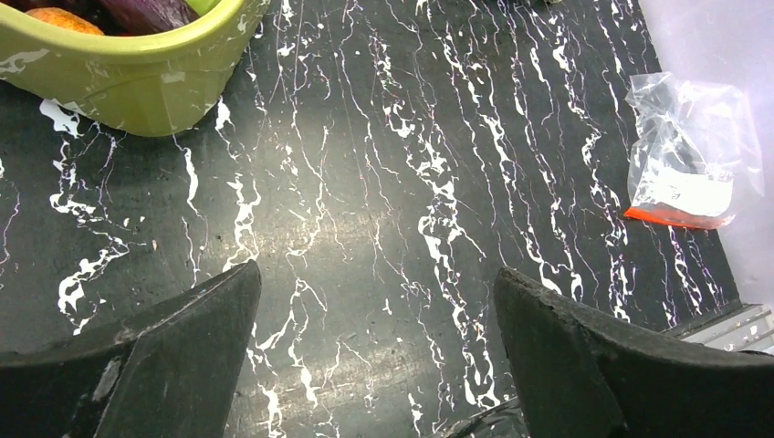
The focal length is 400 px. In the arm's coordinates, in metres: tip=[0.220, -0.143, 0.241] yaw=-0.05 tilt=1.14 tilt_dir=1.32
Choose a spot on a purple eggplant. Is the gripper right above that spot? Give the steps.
Purple eggplant: at (149, 20)
Going straight down, the gripper lands at: (278, 296)
Offset right in the picture ≈ -0.113 m
Offset up in the picture ≈ 0.174 m
Picture right, in the arm's axes = (cos(yaw), sin(yaw)) = (cos(-0.05), sin(-0.05)) = (0.999, -0.050)
Picture up, in the arm's axes = (-sin(yaw), cos(yaw)) = (0.050, 0.999)
Move = offset right * picture right + offset up * picture up = -0.113 * (0.999, -0.050) + 0.174 * (0.050, 0.999) = (-0.104, 0.179) m
Goal = tip + move = (0.220, -0.143) + (-0.104, 0.179) = (0.116, 0.036) m
Distance to move = sqrt((-0.104)^2 + 0.179^2) = 0.207 m
Lined up (within 0.02 m)? 0.207 >= 0.02, so no
